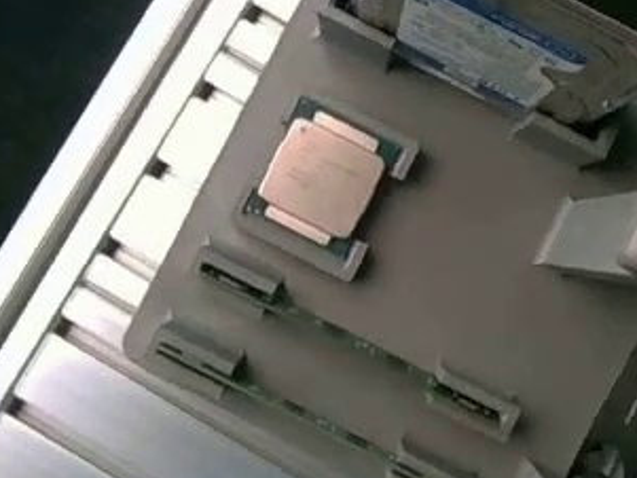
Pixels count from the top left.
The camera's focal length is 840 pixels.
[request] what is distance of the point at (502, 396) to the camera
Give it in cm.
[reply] 34.4 cm.
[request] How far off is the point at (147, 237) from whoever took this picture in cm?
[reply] 37.1 cm.
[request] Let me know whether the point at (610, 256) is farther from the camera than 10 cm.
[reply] Yep.
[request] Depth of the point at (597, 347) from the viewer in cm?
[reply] 34.9 cm.
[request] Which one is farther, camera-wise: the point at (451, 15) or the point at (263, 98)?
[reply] The point at (263, 98).
